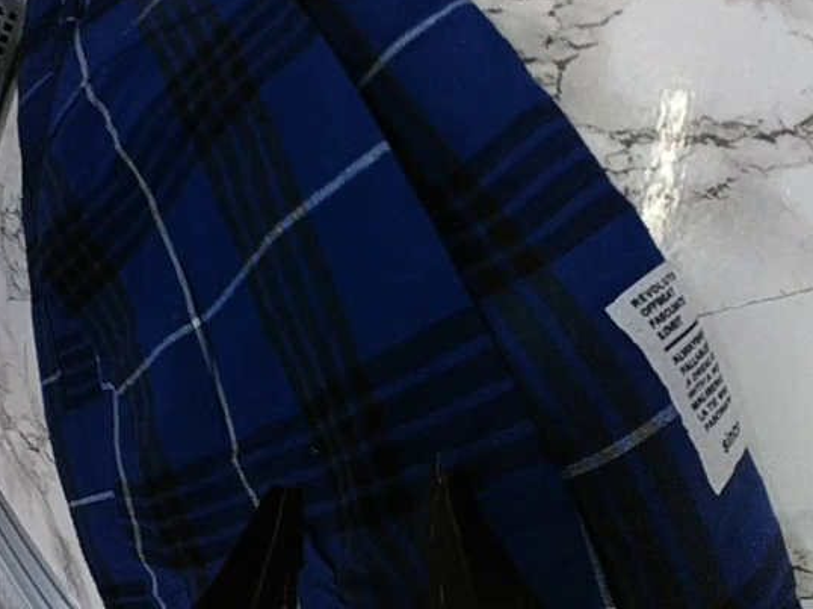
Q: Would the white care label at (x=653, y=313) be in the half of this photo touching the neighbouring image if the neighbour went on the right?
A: yes
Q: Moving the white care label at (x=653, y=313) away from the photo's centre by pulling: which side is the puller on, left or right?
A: right
